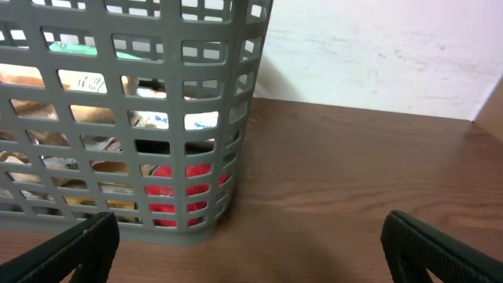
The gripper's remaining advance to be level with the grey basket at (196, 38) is 7.0 cm.
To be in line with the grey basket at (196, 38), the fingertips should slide 2.8 cm to the left.
